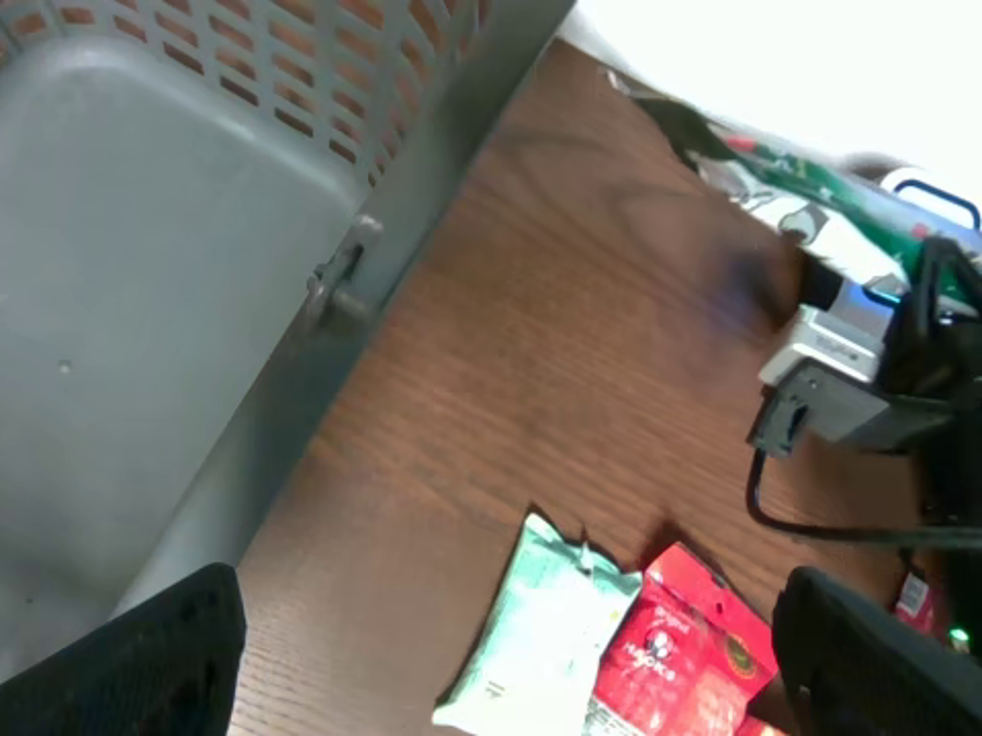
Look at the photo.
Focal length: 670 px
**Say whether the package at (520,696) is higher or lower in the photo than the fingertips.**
lower

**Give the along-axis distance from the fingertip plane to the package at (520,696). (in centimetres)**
18.8

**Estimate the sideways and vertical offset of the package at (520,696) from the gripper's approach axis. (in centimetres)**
1.0 right, 26.4 down

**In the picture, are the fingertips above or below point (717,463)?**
below

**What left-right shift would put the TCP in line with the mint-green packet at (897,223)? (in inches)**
7.9 right

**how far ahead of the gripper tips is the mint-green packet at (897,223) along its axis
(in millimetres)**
265

